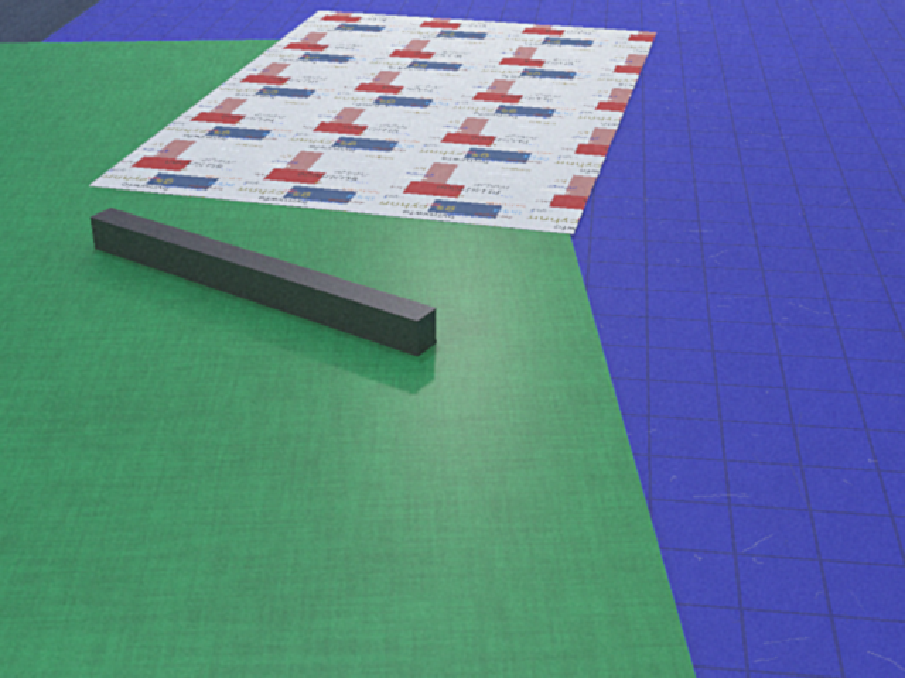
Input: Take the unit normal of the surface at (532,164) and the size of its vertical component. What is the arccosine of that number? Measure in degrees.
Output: 0
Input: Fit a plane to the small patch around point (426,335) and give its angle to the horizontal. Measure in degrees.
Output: 90
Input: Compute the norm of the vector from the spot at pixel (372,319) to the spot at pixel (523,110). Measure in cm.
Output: 24
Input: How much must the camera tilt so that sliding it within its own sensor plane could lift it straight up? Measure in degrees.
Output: 29
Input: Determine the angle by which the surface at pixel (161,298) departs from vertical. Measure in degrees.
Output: 90
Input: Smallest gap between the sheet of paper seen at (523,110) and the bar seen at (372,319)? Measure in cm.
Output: 5
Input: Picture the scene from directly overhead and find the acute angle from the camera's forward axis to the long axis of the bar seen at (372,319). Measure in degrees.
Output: 56
